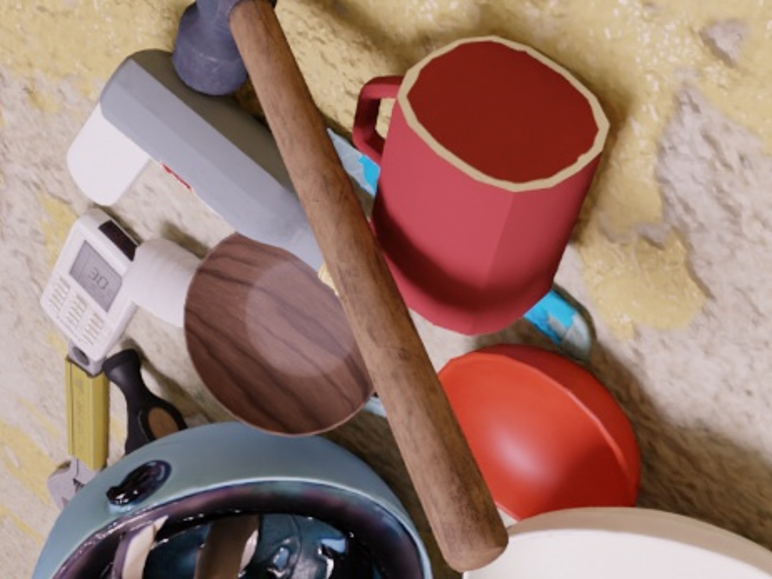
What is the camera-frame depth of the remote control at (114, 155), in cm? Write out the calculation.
Edge pixels: (78, 130), (133, 185)
Real size across the view ≈ 4.5 cm
Apparent size = sqrt((133 - 78)^2 + (185 - 130)^2) = 78 px
Focal length ≈ 1530 px
Distance = focal length * real size / apparent size = 1530 * 4.5 / 78 = 88.3 cm
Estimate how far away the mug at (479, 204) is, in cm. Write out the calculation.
Edge pixels: (479, 36), (479, 335)
Real size across the view ≈ 13.0 cm
Apparent size = 335 - 36 = 299 px
Distance = focal length * real size / apparent size = 1530 * 13.0 / 299 = 66.5 cm
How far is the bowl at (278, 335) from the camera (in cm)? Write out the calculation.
Edge pixels: (278, 247), (278, 433)
Real size across the view ≈ 10.3 cm
Apparent size = 433 - 247 = 186 px
Distance = focal length * real size / apparent size = 1530 * 10.3 / 186 = 84.7 cm
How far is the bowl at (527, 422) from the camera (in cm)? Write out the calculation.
Edge pixels: (442, 367), (634, 505)
Real size across the view ≈ 12.0 cm
Apparent size = sqrt((634 - 442)^2 + (505 - 367)^2) = 236 px
Distance = focal length * real size / apparent size = 1530 * 12.0 / 236 = 77.8 cm
